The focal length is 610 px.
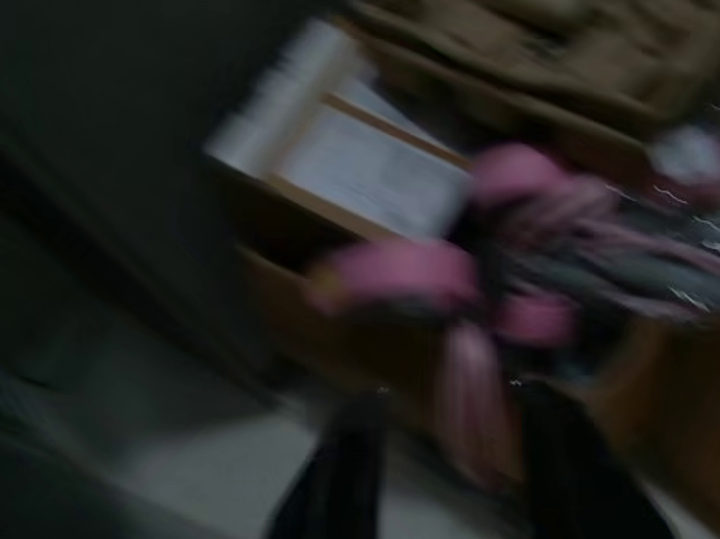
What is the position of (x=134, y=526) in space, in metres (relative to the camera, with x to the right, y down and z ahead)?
(-0.294, 0.337, 0.802)

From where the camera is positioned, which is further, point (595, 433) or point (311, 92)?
point (311, 92)

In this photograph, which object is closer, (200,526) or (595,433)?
(595,433)

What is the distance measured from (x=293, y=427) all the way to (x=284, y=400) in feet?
0.140

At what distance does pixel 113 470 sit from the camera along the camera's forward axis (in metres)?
0.875

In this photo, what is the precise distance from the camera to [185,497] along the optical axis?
2.718ft

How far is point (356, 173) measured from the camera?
0.564 m

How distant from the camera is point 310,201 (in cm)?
56.2

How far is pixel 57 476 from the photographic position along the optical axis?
0.834m

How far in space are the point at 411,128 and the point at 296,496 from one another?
521 mm

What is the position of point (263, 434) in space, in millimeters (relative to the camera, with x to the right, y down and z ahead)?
(-134, 232, 854)

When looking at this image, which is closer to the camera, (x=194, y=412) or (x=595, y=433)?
(x=595, y=433)

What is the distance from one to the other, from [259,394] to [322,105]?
0.438 meters

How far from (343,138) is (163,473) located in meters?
0.552

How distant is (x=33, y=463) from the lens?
2.746ft

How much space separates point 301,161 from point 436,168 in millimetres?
131

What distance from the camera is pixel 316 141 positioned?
1.939 ft

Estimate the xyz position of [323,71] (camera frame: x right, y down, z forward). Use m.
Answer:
(-0.034, -0.192, 0.605)

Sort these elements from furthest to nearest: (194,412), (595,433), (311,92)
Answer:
(194,412) → (311,92) → (595,433)

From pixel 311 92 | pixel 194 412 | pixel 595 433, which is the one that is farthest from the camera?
pixel 194 412

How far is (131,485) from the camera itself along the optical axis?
0.856 metres

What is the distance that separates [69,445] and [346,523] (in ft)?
3.184

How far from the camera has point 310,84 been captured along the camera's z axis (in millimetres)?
603
